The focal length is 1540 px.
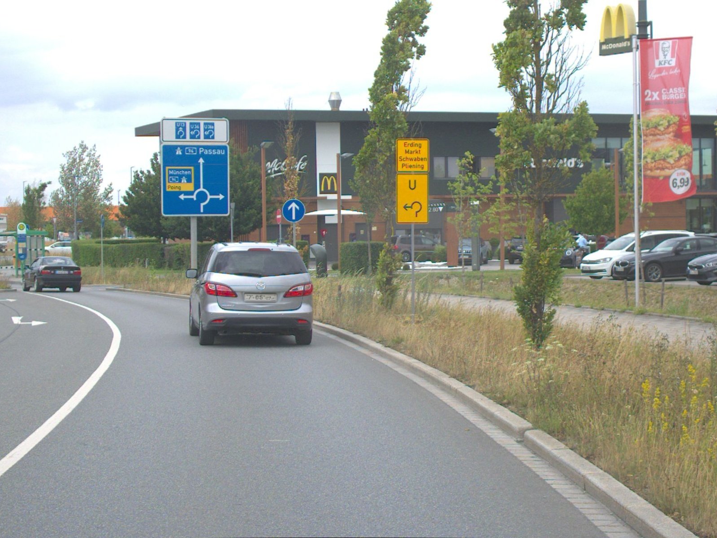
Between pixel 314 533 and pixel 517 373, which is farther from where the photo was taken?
pixel 517 373

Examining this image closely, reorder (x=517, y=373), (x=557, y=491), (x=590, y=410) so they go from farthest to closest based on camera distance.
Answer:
(x=517, y=373) > (x=590, y=410) > (x=557, y=491)

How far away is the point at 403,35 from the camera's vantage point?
96.0 feet

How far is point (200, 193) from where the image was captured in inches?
2189

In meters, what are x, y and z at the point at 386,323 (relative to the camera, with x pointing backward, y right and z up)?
(-25.02, 0.45, -0.89)

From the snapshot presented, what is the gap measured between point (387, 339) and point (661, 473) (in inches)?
552

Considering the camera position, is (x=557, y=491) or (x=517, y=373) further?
(x=517, y=373)

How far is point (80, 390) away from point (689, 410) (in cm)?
707

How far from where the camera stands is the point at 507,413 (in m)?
13.1

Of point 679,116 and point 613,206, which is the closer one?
point 679,116

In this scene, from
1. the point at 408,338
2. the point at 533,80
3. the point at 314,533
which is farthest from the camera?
the point at 408,338

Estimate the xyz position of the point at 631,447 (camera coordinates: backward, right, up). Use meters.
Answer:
(-10.03, 1.77, -1.15)

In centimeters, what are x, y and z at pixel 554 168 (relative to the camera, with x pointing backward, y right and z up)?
(-1902, 242, 124)

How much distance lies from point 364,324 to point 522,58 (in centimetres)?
925

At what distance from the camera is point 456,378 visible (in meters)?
16.4

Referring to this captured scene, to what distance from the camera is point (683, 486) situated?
8.39 metres

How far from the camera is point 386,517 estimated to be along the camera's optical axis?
28.1ft

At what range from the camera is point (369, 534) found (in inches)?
318

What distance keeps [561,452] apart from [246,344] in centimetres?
1323

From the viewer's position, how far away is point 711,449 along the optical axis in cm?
971

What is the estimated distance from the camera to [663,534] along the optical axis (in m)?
7.70

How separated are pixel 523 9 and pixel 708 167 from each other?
63.2 feet

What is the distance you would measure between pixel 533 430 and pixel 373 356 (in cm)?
921
